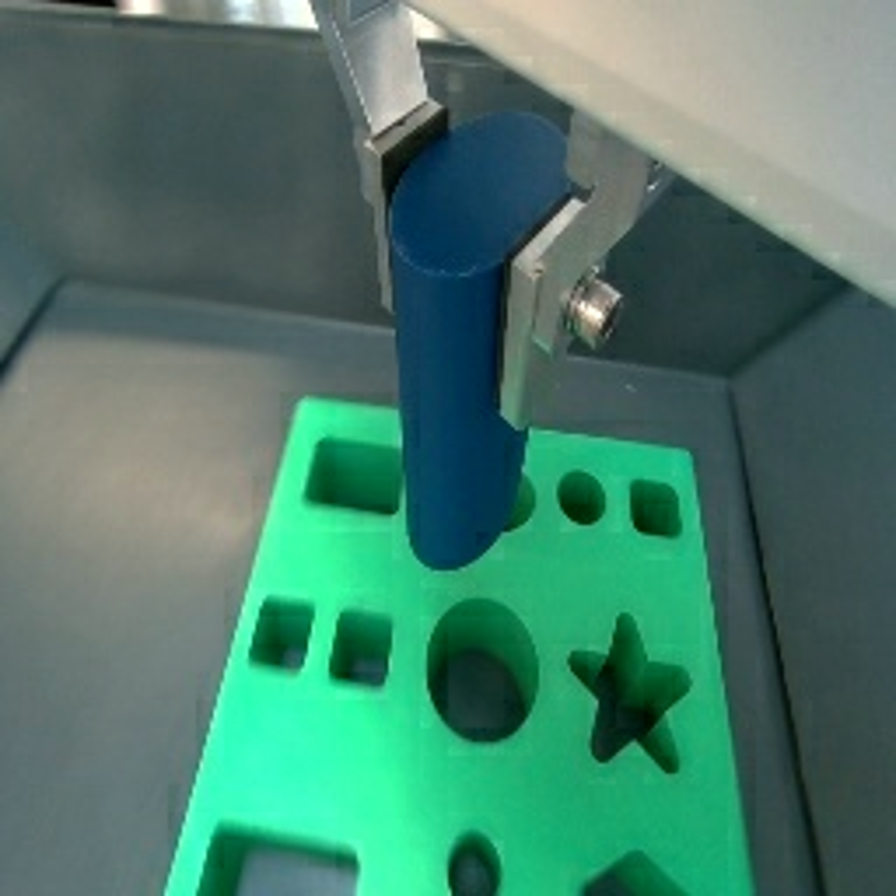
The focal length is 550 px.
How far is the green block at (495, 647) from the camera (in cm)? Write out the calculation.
Physical size ≈ 23.1 cm
Opposite edges: (232, 647), (715, 647)
Size in the image = 715 - 232 = 483 px
Distance = focal length * physical size / size in the image = 550 * 23.1 / 483 = 26.3 cm
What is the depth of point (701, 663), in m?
0.257
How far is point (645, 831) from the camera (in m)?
0.225
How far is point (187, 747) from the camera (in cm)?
28.5
